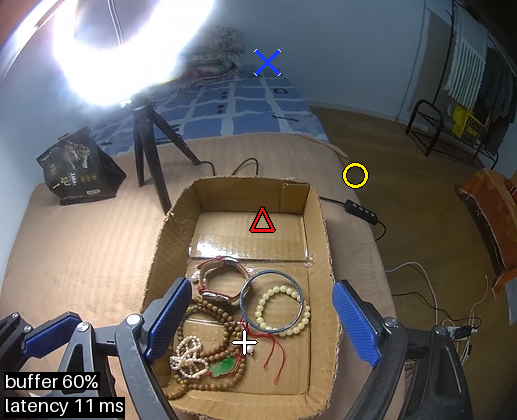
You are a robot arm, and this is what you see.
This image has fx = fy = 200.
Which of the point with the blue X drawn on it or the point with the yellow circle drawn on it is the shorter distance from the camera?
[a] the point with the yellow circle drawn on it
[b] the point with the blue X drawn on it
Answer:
a
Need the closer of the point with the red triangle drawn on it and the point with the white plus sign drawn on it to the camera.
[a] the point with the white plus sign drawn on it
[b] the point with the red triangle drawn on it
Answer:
a
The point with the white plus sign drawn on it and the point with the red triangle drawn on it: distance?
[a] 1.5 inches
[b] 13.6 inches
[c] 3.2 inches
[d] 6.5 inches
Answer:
d
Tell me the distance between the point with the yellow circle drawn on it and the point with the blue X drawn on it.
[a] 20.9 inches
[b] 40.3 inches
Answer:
b
